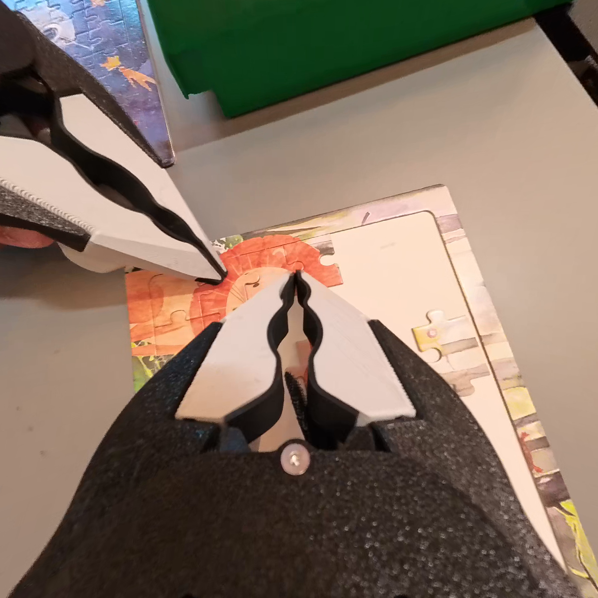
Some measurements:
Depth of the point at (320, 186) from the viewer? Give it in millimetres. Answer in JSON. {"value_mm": 170}
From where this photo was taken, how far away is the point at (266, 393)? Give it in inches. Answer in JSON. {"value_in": 2.7}
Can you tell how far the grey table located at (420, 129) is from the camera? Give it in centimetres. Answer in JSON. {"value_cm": 17.1}
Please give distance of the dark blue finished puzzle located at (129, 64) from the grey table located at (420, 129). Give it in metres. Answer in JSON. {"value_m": 0.233}
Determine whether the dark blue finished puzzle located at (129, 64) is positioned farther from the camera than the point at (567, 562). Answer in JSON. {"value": true}
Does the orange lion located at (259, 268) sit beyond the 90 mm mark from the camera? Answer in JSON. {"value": true}
